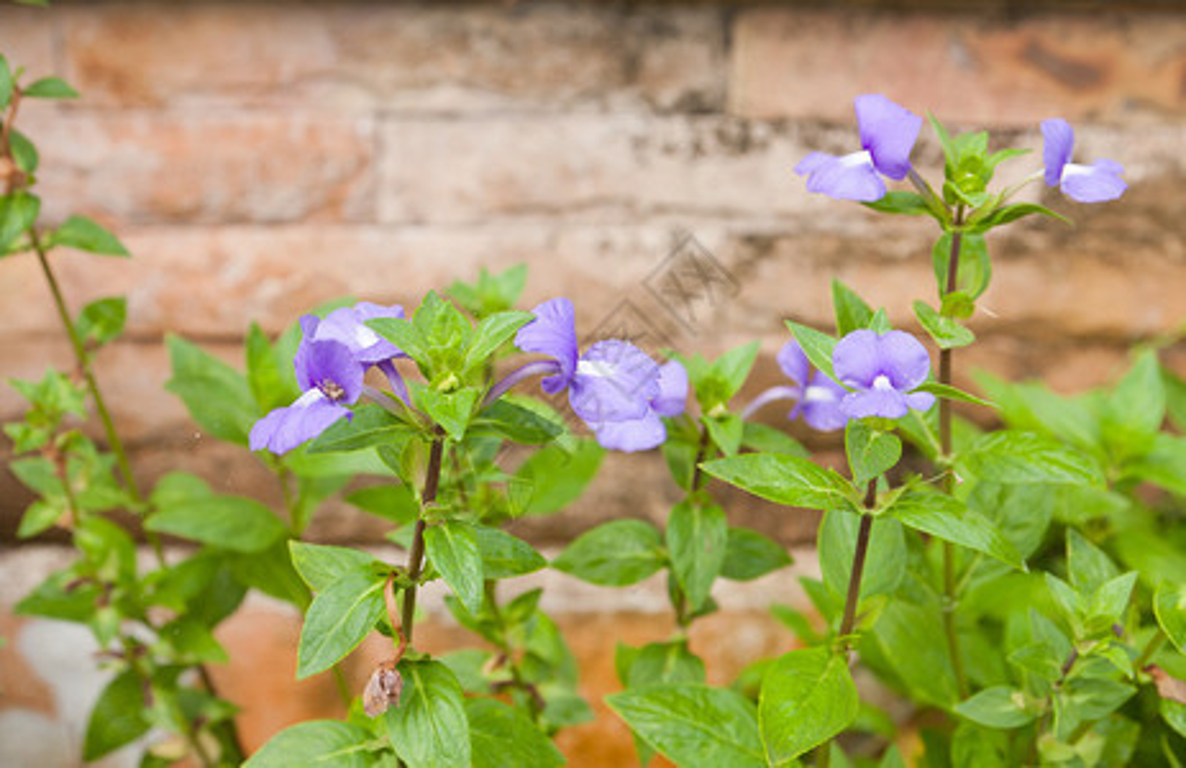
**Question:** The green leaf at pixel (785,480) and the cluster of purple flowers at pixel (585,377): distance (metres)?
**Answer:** Approximately 0.079 metres.

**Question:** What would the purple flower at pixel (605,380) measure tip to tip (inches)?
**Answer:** Approximately 2.3 inches.

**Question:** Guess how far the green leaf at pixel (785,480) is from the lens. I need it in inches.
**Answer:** Approximately 23.4 inches.

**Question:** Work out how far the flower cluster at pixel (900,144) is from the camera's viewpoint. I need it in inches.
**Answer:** Approximately 23.6 inches.

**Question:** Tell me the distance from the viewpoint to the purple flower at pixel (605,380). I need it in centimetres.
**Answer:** Approximately 57.8 centimetres.

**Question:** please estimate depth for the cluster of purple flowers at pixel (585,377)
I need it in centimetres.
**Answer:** Approximately 58.0 centimetres.

